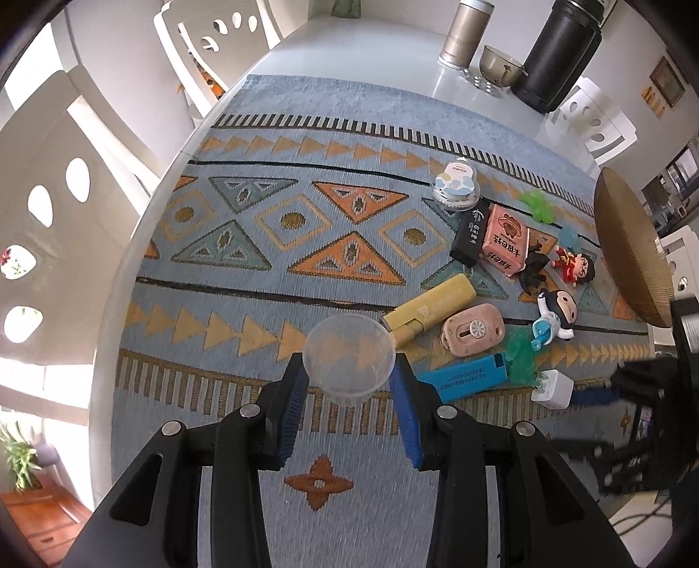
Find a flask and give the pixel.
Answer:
[557, 50]

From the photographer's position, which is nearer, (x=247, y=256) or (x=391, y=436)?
(x=391, y=436)

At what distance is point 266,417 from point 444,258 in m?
0.182

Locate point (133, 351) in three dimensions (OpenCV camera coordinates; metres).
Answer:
(-0.159, 0.044, 0.150)

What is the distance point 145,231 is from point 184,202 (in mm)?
44

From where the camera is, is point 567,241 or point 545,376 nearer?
point 545,376

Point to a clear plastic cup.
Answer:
[349, 358]

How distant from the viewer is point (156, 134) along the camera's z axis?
0.642 metres

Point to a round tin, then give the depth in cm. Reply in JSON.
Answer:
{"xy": [457, 186], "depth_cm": 21.1}

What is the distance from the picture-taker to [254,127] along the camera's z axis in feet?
0.778

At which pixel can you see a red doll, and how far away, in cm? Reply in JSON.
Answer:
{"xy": [574, 268], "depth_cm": 21.1}

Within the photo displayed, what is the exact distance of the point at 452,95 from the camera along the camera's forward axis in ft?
1.059

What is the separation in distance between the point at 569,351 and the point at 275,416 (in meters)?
0.272

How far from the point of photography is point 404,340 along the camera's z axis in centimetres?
17.1

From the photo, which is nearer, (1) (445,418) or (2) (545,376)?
(1) (445,418)

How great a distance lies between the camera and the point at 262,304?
177 millimetres

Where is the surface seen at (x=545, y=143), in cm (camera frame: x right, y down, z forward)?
(36.3, -27.1, 33.1)

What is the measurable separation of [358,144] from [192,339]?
23.1 cm

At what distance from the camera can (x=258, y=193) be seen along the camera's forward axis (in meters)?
0.208

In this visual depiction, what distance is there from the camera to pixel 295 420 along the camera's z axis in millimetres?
85

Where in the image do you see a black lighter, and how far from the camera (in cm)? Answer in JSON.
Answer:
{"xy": [471, 233], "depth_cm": 20.6}

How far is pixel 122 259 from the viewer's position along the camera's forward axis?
0.563 feet

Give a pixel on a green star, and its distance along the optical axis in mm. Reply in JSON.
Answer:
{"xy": [539, 205], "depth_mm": 235}
